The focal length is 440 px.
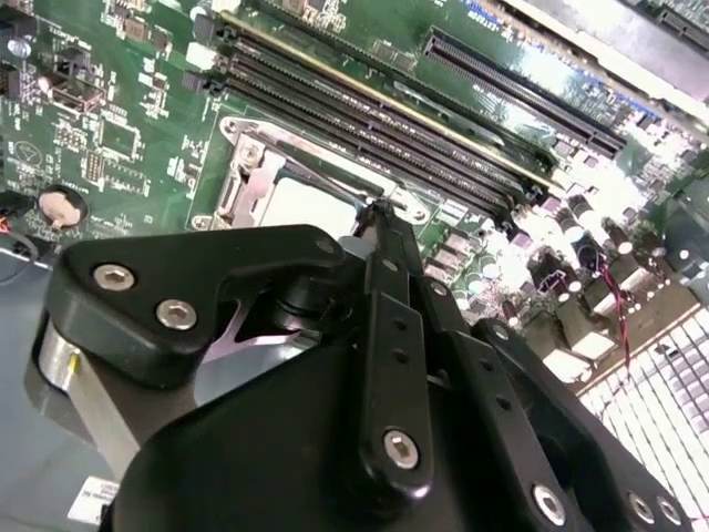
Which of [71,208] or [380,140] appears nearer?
[380,140]

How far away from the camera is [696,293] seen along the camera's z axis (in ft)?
0.624

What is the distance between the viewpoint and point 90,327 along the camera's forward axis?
70mm

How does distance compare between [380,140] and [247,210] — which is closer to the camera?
[380,140]

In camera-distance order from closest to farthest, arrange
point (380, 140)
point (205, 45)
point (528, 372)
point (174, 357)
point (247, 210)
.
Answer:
point (174, 357)
point (528, 372)
point (205, 45)
point (380, 140)
point (247, 210)

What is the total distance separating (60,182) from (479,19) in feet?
0.676

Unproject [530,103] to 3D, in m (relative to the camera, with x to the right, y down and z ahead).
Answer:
(0.068, -0.061, 0.167)

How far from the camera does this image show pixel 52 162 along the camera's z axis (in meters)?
0.210

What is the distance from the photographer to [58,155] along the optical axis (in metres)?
0.207

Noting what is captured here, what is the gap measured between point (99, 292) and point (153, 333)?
11mm

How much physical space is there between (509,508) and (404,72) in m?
0.155

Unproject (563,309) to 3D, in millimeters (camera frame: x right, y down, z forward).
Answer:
(113, 26, 236)

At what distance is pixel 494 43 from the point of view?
0.163m

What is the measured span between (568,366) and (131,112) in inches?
9.57

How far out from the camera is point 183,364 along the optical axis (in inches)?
2.81

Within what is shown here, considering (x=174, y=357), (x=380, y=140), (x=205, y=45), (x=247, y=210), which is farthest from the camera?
(x=247, y=210)

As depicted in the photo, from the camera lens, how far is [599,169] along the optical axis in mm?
191

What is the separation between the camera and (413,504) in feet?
0.200

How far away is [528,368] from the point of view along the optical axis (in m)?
0.111

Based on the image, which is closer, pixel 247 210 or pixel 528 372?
pixel 528 372

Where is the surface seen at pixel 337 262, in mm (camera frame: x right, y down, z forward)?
(-4, 0, 118)

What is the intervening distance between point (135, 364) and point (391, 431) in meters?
0.042

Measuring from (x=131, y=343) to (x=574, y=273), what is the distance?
0.211 meters
